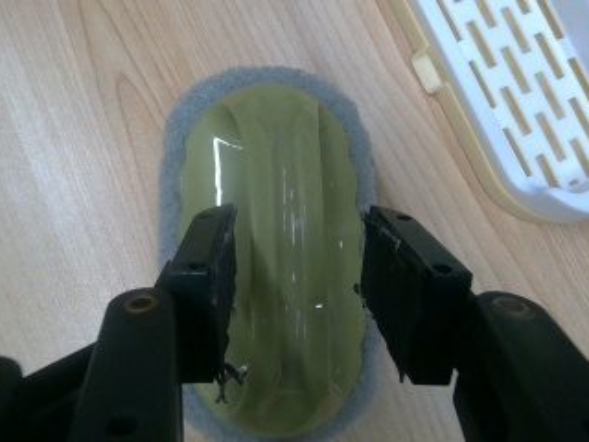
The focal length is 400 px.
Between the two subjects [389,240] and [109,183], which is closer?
[389,240]

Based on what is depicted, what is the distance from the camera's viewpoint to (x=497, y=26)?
17.9cm

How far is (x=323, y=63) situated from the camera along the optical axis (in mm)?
176

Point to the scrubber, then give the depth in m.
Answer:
[273, 185], 0.116 m

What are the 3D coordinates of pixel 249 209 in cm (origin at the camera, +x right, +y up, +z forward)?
(-1.3, 0.3, 11.3)

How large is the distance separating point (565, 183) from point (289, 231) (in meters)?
0.130

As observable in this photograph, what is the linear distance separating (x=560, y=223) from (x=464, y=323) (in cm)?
14.3

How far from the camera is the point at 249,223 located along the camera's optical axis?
0.111 metres

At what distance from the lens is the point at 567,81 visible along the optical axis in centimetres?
18.2

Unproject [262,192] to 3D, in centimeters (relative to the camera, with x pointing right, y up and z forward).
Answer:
(-1.0, 0.8, 11.6)

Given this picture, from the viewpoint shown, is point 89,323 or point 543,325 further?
point 89,323

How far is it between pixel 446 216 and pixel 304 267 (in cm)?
8.9

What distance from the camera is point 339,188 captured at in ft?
0.416

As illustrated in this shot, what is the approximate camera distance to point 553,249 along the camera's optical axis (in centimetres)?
18.6

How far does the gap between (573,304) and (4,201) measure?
0.793 ft

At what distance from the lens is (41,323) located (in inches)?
5.63

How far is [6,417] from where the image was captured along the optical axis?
48mm

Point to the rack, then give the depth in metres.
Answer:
(534, 102), 0.178 metres

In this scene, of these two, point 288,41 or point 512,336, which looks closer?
point 512,336
